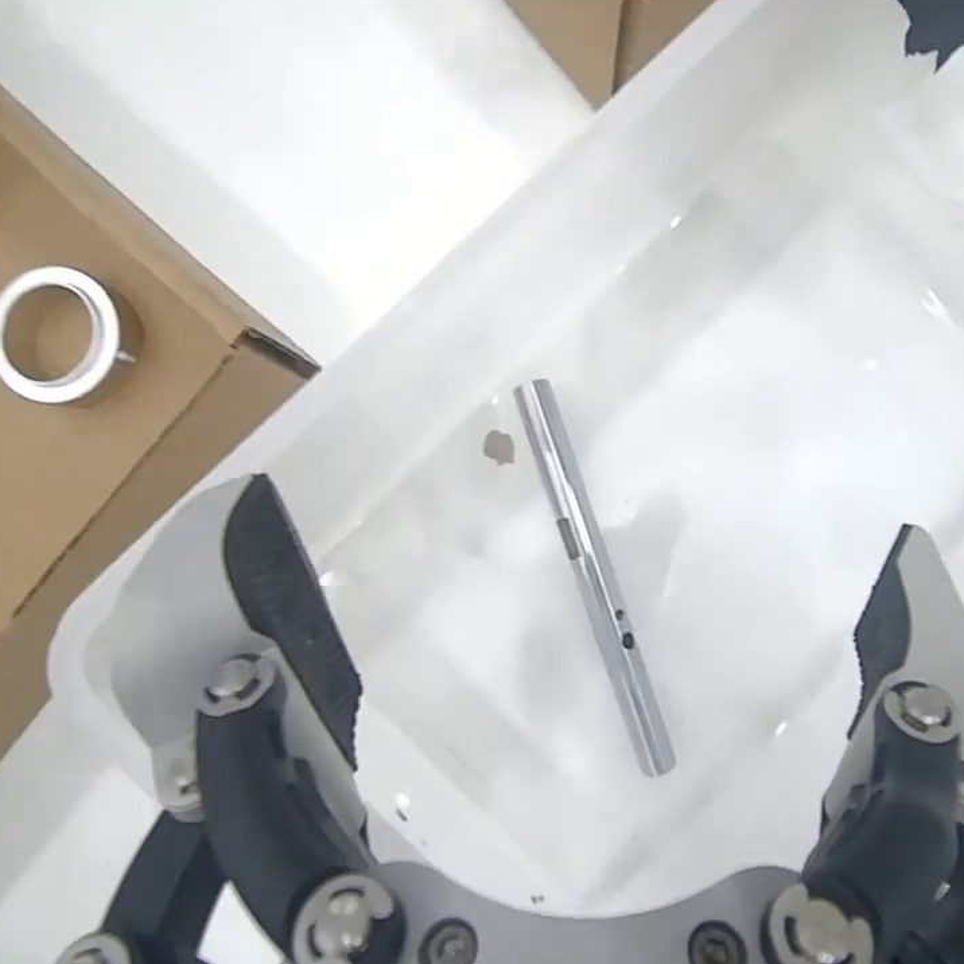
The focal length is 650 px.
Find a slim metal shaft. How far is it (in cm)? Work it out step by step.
Position in the image: (590, 575)
Opposite edges: (529, 382), (662, 775)
Span in the image = √((662 - 529)² + (775 - 382)²) = 415 px
True span ≈ 15.6 cm
Depth = focal length × true span / span in the image = 650 × 15.6 / 415 = 24.4 cm
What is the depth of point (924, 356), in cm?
25.3
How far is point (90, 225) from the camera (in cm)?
25.2
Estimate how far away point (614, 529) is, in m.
0.25
